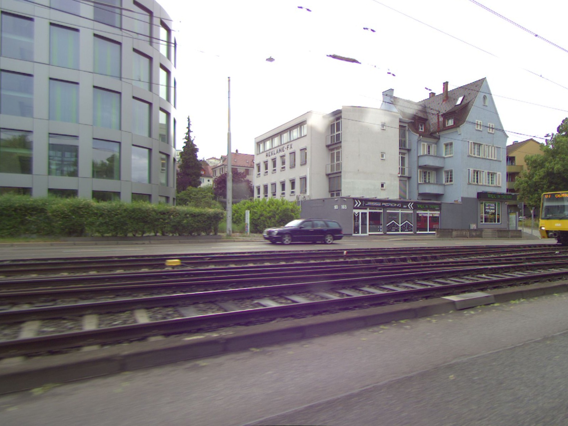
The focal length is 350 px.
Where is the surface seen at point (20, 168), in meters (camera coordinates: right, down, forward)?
(-16.82, -2.76, 22.82)

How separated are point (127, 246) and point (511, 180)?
215 feet

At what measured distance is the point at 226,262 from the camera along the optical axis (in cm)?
1123

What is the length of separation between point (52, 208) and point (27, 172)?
8.08m

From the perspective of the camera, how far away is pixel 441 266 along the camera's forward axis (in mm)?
9678

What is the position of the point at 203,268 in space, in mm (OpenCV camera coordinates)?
(-2109, 1396, 9185)

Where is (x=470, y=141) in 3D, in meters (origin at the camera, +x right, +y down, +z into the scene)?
(21.25, -7.81, 39.36)

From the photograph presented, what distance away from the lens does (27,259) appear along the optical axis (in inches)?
425

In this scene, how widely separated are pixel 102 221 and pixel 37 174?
9031mm

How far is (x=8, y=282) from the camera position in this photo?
7.13 metres

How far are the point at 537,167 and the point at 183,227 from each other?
57725mm

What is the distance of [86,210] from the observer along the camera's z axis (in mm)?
17561

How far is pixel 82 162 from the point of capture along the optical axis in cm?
2423

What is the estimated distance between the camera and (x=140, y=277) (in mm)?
8068

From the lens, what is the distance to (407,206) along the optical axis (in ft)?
113

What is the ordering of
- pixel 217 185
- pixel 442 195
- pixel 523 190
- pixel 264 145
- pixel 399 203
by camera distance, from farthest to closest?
pixel 217 185
pixel 523 190
pixel 264 145
pixel 442 195
pixel 399 203

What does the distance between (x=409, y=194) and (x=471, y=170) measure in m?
7.77

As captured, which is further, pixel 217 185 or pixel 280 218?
pixel 217 185

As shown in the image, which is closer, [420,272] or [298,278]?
[298,278]

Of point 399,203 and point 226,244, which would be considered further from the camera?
point 399,203

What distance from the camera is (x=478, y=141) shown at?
40.4m

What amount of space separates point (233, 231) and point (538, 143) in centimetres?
5690

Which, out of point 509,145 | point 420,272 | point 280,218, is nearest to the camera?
point 420,272
